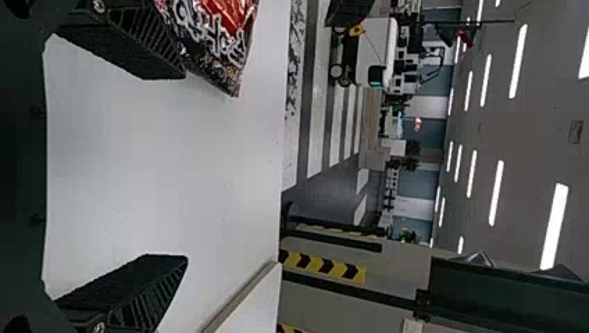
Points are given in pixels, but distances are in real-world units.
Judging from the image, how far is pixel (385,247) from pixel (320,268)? 73 cm
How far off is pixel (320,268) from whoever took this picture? 235 cm
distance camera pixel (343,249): 262 cm
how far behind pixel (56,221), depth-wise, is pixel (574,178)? 293 cm
